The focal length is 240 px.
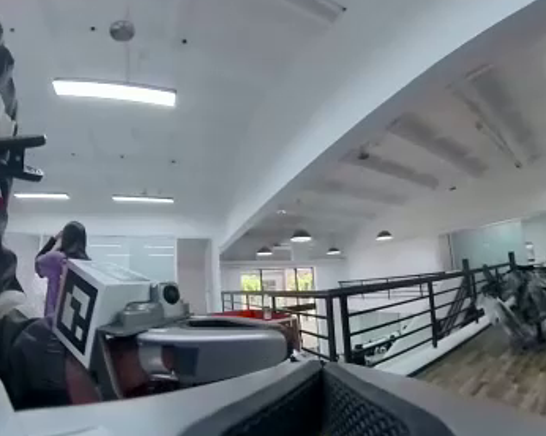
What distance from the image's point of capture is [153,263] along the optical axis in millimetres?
5445

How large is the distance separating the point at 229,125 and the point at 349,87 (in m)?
2.722

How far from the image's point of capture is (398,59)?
48.10 inches

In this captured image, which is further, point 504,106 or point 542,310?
point 504,106

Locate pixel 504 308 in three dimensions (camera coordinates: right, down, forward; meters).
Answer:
(2.414, 0.936, 1.658)

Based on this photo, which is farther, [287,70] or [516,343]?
[287,70]

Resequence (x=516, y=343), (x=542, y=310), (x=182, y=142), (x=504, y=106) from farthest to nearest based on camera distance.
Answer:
(x=182, y=142)
(x=504, y=106)
(x=542, y=310)
(x=516, y=343)

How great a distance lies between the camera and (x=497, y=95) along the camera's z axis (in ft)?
7.567

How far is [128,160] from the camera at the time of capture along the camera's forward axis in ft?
15.958

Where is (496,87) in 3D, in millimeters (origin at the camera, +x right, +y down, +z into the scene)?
(2923, -1943, 2196)

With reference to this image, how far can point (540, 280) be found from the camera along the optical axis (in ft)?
6.110

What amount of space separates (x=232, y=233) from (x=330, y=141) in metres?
3.477

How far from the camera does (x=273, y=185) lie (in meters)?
2.961

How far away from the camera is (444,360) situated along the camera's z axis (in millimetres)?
1939

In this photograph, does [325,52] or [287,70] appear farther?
[287,70]

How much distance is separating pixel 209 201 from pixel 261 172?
2936mm

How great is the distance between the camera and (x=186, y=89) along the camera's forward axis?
3.140 m

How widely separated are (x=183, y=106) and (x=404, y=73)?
10.579 feet

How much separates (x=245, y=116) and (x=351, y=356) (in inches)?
142.74

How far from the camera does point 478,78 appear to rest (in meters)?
2.163

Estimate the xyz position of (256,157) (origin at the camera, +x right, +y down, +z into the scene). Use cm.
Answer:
(-27.6, -96.8, 384.3)

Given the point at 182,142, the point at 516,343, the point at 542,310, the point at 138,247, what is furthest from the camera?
the point at 138,247

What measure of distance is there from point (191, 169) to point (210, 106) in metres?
2.224
